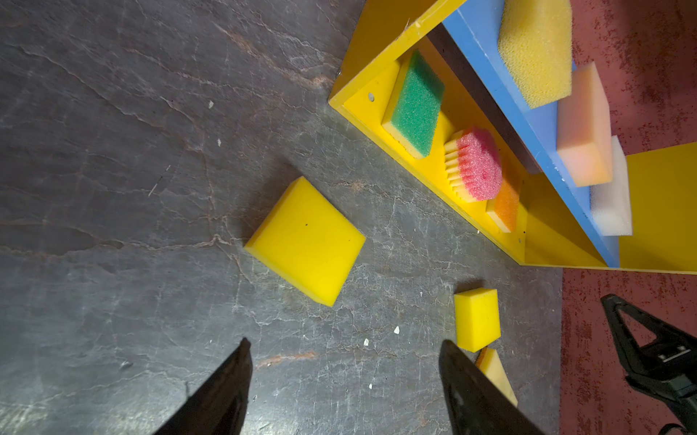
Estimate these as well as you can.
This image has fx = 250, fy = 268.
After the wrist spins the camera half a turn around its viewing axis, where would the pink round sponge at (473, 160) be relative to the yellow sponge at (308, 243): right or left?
Left
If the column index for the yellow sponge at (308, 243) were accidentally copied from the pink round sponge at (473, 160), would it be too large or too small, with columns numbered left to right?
Too large
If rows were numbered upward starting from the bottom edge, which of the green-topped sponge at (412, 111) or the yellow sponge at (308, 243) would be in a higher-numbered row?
The green-topped sponge
